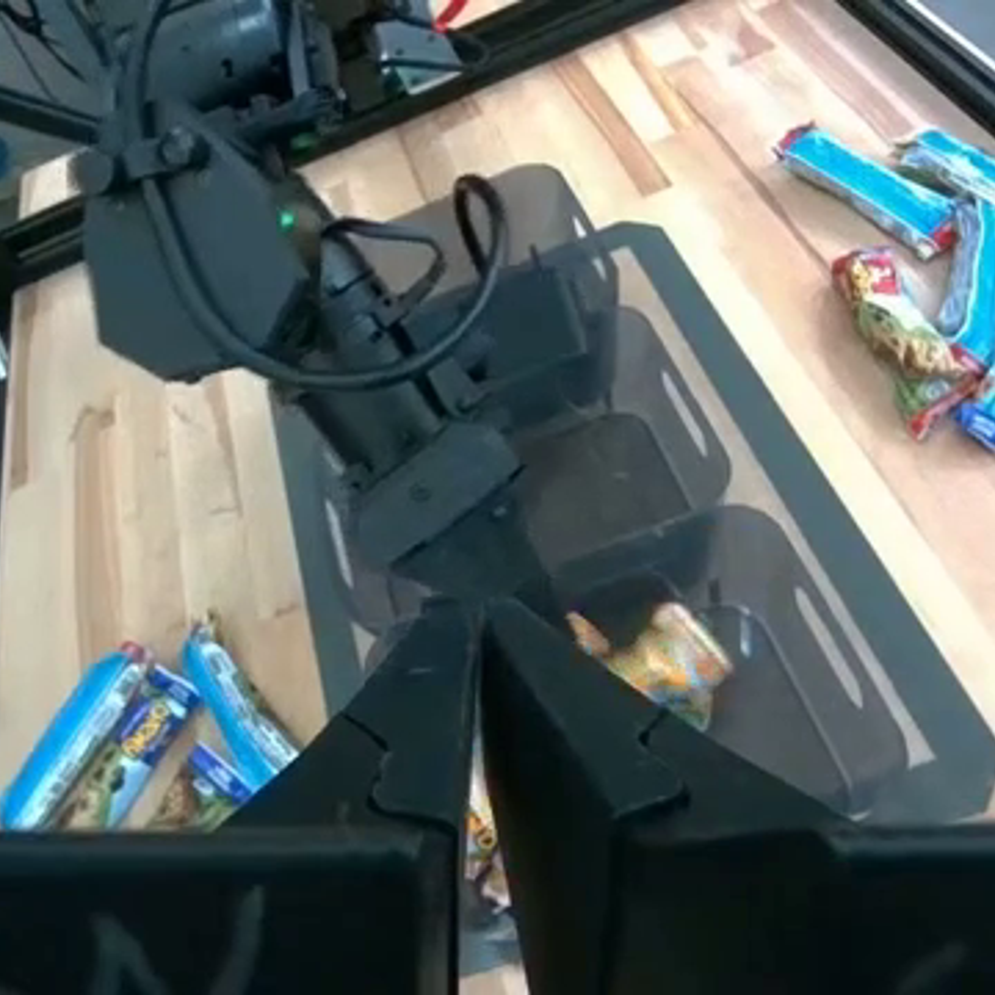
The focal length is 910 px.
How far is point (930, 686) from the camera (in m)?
0.409
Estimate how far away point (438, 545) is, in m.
0.315
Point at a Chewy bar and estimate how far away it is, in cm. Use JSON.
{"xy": [902, 205], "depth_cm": 54.2}
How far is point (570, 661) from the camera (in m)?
0.086
